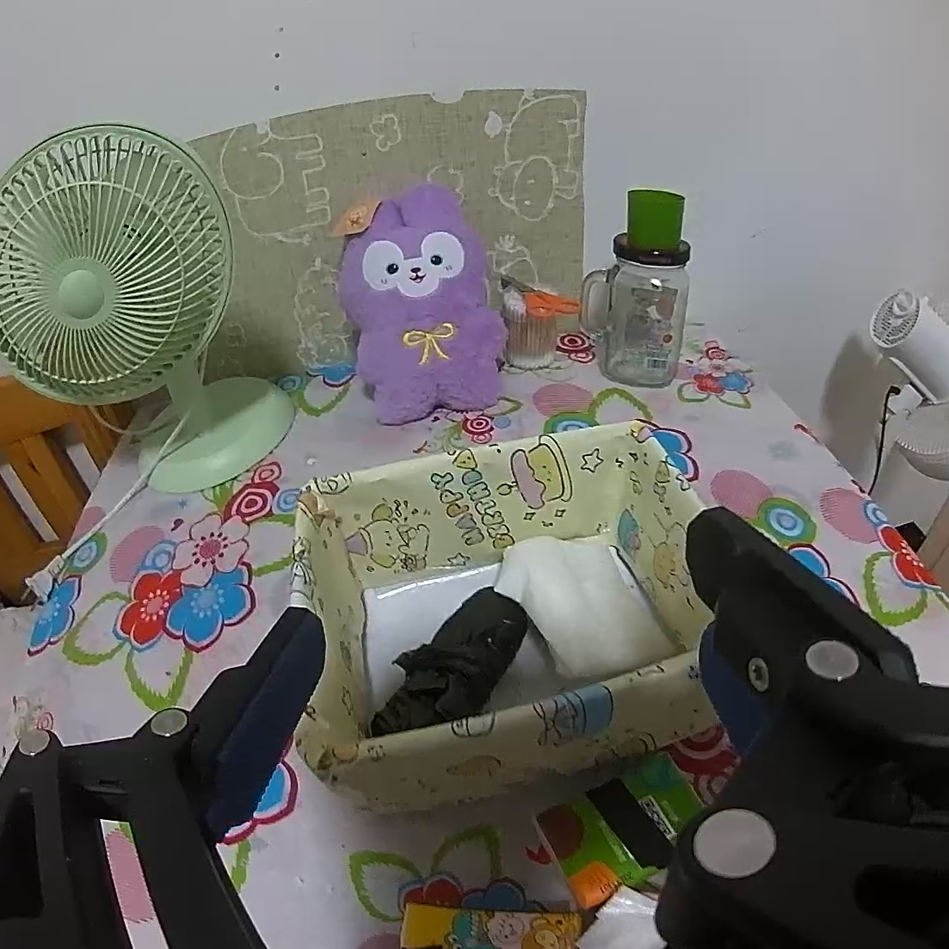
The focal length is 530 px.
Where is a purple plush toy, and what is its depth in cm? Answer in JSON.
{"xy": [420, 307], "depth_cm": 43.4}
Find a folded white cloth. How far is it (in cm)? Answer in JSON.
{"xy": [581, 601], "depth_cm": 26.7}
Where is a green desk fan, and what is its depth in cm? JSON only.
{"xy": [97, 300], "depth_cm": 25.4}
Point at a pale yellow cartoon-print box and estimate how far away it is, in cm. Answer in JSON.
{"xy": [503, 737], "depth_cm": 16.4}
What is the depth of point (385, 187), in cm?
46.1
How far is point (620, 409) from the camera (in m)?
0.48
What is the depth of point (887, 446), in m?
0.63
